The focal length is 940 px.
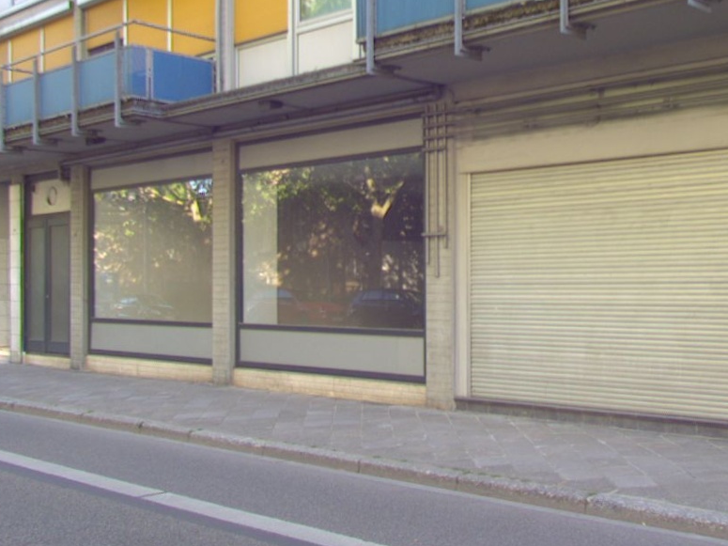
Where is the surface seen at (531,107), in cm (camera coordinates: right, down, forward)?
(177, -170, 981)

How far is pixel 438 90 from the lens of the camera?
10.4 m

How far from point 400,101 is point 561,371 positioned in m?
3.55

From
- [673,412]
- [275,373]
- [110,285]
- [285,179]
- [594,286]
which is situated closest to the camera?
[673,412]

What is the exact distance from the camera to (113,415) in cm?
1127

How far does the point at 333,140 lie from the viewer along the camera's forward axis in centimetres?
1189

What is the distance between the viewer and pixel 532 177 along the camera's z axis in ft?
32.4

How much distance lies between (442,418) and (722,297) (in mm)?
3223

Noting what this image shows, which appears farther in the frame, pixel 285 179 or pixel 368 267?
pixel 368 267

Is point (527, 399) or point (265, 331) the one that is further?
point (265, 331)

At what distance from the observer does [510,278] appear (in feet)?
32.7

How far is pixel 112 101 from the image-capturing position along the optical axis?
41.5 ft

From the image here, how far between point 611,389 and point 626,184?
1.95 m

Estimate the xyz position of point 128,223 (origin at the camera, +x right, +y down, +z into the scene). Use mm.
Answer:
(-4088, -849, 16568)

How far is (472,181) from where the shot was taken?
1035 centimetres

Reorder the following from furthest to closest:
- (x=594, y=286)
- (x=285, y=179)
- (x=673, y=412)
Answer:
(x=285, y=179)
(x=594, y=286)
(x=673, y=412)

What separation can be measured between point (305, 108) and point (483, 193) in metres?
2.83

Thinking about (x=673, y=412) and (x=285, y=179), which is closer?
(x=673, y=412)

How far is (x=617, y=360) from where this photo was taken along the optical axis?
9.07 metres

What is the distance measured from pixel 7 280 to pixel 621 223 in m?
14.1

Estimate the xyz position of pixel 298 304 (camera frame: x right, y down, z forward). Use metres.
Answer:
(-1.33, 0.63, 19.39)

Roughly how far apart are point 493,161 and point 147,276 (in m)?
8.63

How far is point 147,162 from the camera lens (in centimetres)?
1481
